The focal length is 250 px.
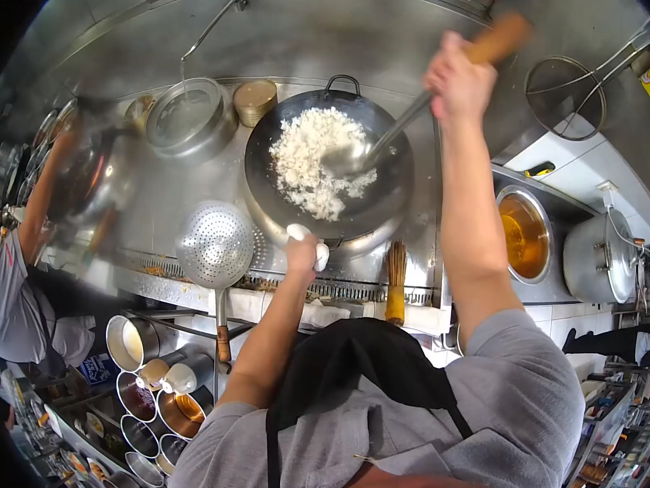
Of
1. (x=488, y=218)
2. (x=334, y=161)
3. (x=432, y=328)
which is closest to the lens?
(x=488, y=218)

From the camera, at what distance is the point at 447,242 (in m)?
0.318

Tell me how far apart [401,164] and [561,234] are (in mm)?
849

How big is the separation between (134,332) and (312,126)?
81.6 cm

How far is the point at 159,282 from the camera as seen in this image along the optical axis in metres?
0.681

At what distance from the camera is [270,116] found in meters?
0.611

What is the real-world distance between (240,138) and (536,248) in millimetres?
1133

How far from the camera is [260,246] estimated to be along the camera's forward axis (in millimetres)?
775

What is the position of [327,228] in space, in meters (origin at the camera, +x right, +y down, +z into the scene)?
(0.006, -0.040, 0.654)

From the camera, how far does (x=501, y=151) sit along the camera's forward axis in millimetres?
530

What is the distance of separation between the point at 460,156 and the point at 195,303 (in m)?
0.759

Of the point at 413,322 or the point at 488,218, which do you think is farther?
the point at 413,322

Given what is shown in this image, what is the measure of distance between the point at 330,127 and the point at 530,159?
645mm

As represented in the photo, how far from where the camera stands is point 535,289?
2.252 feet

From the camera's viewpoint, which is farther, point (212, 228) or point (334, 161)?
point (212, 228)

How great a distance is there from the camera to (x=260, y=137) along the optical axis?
62.1cm

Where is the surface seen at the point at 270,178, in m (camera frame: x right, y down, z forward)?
(-0.147, -0.174, 0.641)

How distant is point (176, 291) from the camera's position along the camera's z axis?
674mm

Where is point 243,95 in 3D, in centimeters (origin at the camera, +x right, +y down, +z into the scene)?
(-30.8, -53.9, 76.0)

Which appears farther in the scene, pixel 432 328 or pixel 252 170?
pixel 432 328

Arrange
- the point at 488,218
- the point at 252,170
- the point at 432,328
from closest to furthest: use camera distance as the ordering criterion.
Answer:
the point at 488,218, the point at 252,170, the point at 432,328

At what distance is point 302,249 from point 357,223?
0.776 ft

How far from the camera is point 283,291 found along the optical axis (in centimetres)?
43.0
